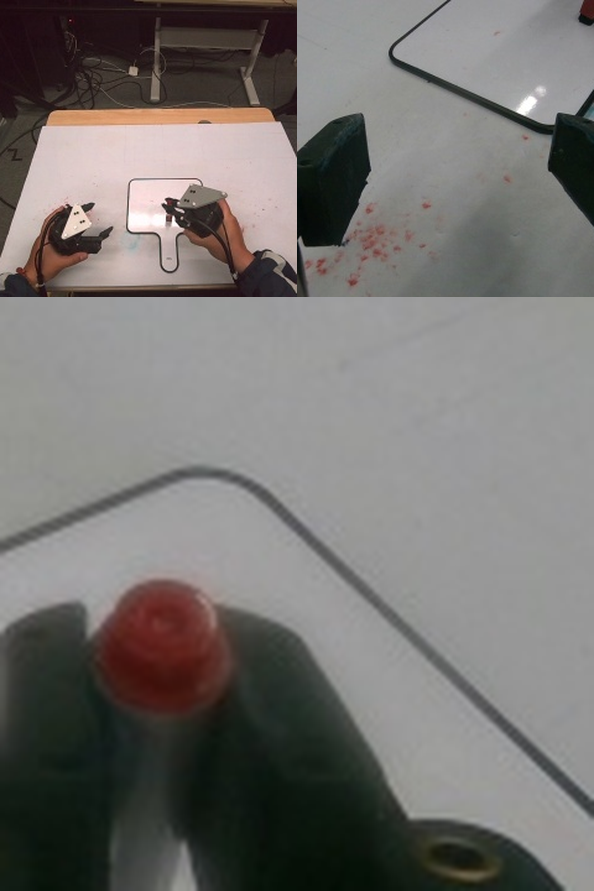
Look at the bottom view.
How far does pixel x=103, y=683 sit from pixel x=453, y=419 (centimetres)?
25.5 centimetres

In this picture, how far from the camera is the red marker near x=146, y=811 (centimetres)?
9.4 centimetres

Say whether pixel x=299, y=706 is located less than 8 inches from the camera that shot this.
Yes

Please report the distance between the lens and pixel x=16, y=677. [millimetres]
89 millimetres

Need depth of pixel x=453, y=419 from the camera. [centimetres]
33.2 centimetres

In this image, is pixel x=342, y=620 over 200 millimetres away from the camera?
Yes

